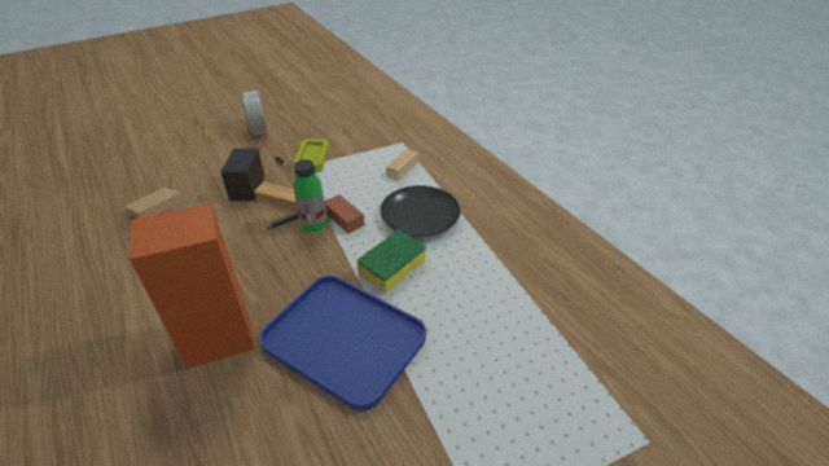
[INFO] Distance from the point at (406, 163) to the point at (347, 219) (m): 0.18
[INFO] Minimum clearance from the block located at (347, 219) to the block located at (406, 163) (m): 0.11
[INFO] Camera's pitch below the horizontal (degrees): 42
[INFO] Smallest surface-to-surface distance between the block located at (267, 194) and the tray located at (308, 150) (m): 0.07
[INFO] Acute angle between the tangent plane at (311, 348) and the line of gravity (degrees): 90
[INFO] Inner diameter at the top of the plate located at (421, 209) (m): 0.13
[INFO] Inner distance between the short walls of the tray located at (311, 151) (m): 0.07
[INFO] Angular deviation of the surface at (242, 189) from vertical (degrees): 0
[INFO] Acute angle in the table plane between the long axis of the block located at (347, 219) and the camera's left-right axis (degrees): 49
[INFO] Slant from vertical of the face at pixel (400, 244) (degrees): 90
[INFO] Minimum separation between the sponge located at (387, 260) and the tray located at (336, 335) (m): 0.02
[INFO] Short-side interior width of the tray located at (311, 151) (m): 0.03
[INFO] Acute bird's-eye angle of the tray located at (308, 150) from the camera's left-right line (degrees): 87
